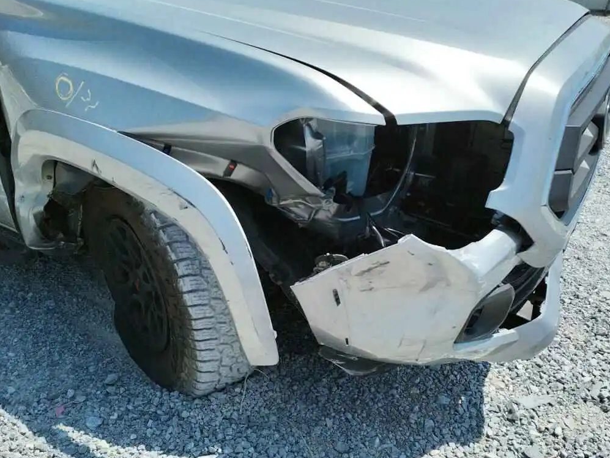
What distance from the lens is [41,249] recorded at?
2.43m

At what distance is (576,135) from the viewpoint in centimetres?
183

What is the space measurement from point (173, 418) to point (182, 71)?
1181 millimetres

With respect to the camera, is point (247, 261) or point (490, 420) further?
point (490, 420)

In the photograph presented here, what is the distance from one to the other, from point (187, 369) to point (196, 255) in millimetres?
438

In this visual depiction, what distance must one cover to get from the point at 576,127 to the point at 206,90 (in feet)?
3.54

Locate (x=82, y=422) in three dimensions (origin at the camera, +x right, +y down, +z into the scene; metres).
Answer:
(-0.78, 0.68, 2.11)

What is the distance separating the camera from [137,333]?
2.30 metres

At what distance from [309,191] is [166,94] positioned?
1.65ft

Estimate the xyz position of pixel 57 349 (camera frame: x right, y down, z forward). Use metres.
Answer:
(-1.01, 0.49, 2.47)

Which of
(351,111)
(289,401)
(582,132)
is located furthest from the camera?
(289,401)

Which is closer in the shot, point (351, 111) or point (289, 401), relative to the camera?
point (351, 111)

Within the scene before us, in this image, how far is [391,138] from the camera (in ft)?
6.76

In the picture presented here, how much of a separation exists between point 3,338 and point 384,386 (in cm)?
157

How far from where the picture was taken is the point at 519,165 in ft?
5.58

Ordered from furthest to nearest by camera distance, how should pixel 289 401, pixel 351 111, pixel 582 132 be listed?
pixel 289 401 → pixel 582 132 → pixel 351 111

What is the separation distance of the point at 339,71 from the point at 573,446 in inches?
56.7

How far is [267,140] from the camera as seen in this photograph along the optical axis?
1670 millimetres

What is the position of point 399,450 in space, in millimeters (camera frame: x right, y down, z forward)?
(313, 736, 2038)

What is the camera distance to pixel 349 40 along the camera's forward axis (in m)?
1.82

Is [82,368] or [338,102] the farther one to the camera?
[82,368]

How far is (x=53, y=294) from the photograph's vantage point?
280 centimetres

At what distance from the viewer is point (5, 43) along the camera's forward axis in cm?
210
